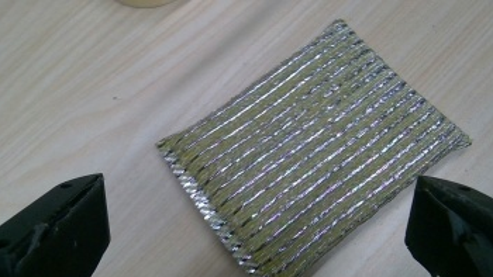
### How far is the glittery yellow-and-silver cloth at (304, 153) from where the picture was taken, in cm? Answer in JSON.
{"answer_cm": 15.8}

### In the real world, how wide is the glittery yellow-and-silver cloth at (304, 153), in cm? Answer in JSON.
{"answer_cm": 9.1}

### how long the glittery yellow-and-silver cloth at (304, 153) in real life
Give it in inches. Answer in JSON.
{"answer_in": 5.1}

